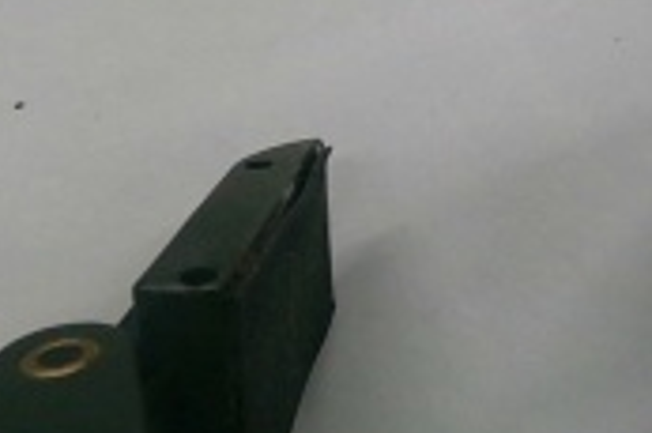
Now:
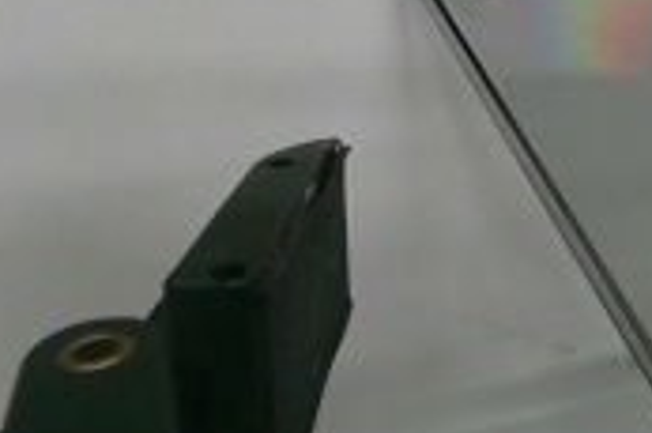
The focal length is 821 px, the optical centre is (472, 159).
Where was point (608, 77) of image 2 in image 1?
out of view
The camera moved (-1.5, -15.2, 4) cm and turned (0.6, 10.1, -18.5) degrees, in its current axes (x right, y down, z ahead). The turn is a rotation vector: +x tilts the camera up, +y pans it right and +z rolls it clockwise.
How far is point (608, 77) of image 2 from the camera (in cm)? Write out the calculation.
Same point in image 1: out of view, so can't triangulate
Depth by eye ~ 18.3 cm
